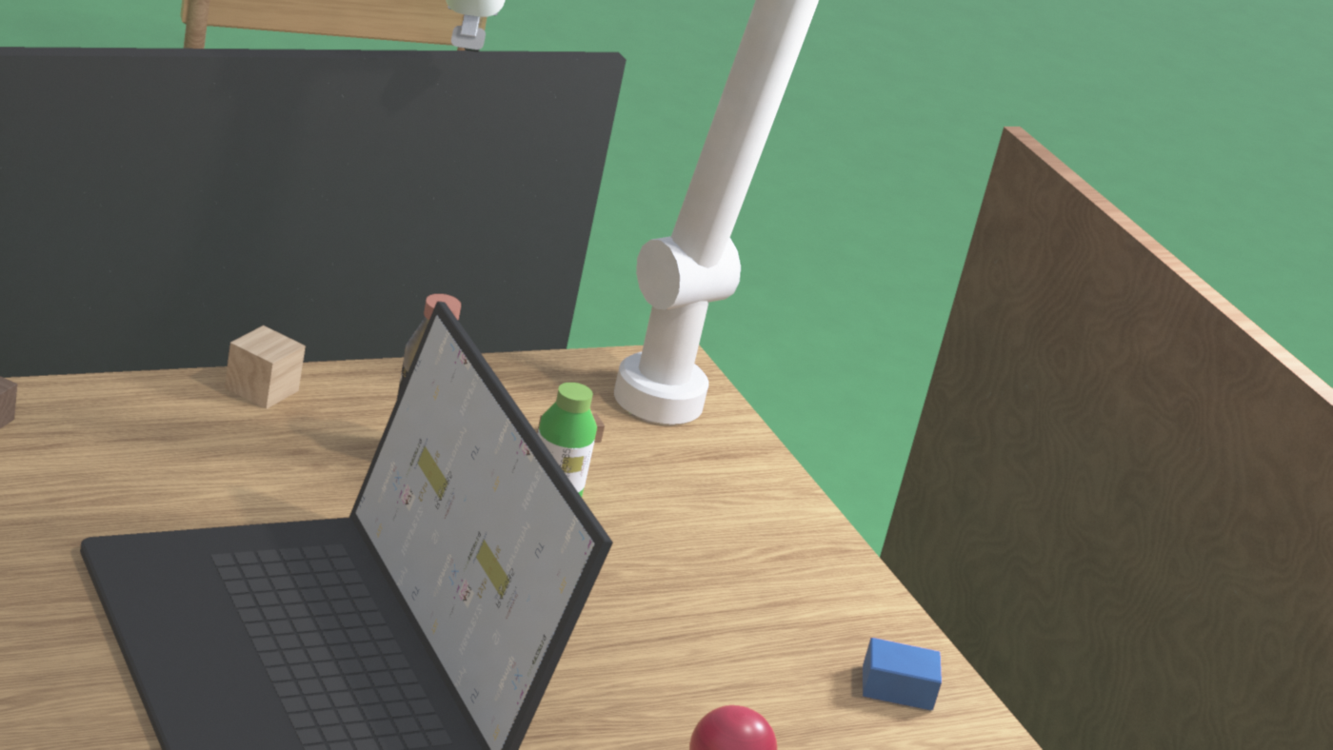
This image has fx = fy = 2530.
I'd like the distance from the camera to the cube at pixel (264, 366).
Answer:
225 cm
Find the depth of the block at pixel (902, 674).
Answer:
205 cm
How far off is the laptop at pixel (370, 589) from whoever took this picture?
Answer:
203 cm
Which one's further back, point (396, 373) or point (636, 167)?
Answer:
point (636, 167)
